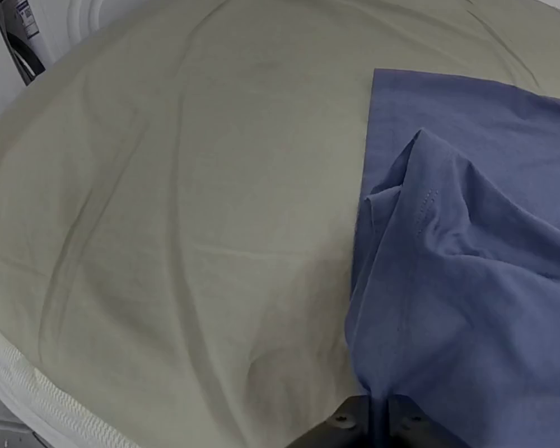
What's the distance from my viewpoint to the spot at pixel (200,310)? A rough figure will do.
That's 17 cm.
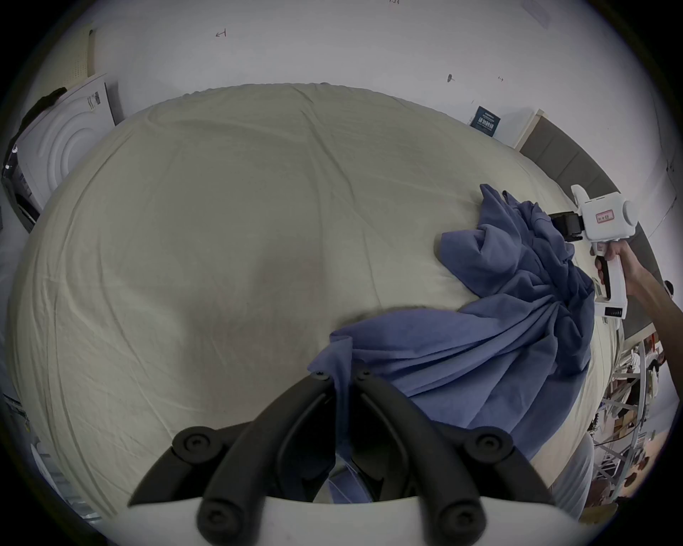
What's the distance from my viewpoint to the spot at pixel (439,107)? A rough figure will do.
That's 68 cm.
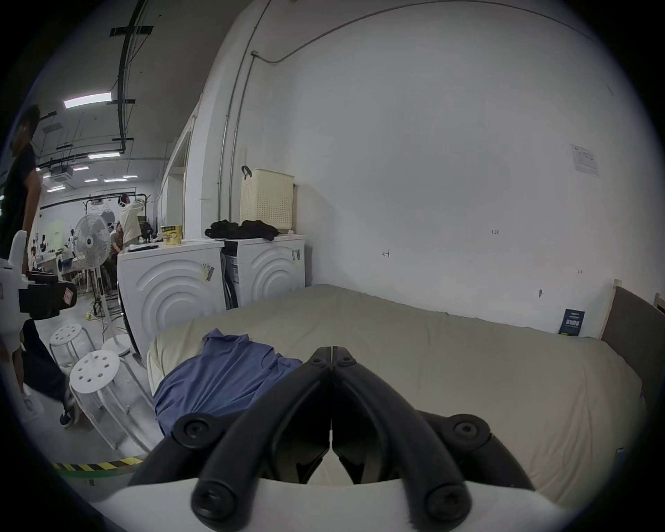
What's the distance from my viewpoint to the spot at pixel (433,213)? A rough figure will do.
That's 101 cm.
